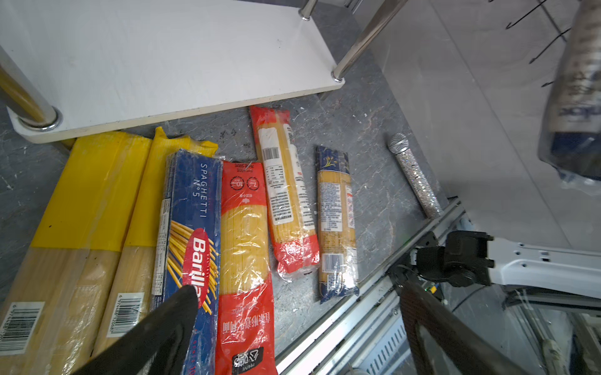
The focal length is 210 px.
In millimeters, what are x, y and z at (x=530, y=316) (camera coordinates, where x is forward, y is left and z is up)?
(648, -710, -398)

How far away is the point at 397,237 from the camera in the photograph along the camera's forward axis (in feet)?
1.62

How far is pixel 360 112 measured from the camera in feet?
1.90

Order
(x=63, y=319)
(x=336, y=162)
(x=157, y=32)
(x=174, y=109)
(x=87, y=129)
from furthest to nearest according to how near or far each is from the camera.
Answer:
1. (x=336, y=162)
2. (x=157, y=32)
3. (x=174, y=109)
4. (x=87, y=129)
5. (x=63, y=319)

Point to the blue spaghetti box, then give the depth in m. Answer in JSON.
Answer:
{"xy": [191, 207], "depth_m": 0.256}

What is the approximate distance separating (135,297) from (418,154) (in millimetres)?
715

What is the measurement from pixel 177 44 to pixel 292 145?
228 mm

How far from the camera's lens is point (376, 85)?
2.169 ft

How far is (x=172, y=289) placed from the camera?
22.5cm

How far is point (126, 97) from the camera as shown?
259 mm

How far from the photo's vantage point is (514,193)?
22.49 inches

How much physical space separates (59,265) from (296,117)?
403mm

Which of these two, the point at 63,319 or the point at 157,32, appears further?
the point at 157,32

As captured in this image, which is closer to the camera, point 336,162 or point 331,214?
point 331,214

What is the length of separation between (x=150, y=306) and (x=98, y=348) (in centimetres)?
5.1

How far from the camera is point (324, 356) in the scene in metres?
0.34

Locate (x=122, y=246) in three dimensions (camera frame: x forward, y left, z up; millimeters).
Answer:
(245, 207, -74)

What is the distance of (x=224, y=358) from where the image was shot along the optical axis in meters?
0.25
